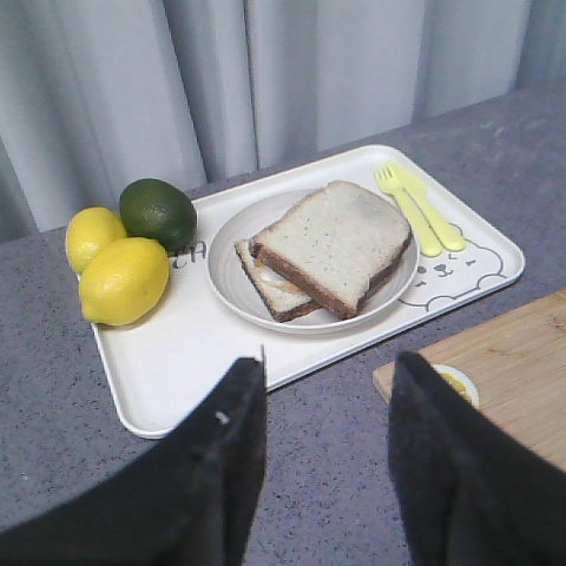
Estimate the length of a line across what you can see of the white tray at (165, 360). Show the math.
Real span ≈ 37.7 cm
Edge pixels: (100, 352), (456, 199)
Span in the image = √((456 − 100)² + (352 − 199)²) = 387 px
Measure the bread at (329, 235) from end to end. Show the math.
Real span ≈ 10.7 cm
Edge pixels: (291, 208), (388, 277)
Span in the image = √((388 − 291)² + (277 − 208)²) = 119 px
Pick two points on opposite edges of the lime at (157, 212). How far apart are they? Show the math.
Real span ≈ 7.5 cm
Edge pixels: (121, 196), (194, 229)
Span in the image = √((194 − 121)² + (229 − 196)²) = 80 px
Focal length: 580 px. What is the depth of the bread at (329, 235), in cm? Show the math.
Depth = focal length × real span / span in the image = 580 × 10.7 / 119 = 52.2 cm
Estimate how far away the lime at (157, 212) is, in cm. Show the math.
Depth = focal length × real span / span in the image = 580 × 7.5 / 80 = 54.4 cm
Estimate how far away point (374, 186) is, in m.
0.648
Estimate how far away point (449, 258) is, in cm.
55.5
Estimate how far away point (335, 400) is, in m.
0.442
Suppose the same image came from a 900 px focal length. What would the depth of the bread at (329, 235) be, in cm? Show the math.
Depth = focal length × real span / span in the image = 900 × 10.7 / 119 = 80.9 cm
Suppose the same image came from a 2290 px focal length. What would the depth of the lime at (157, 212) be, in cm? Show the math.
Depth = focal length × real span / span in the image = 2290 × 7.5 / 80 = 214.7 cm
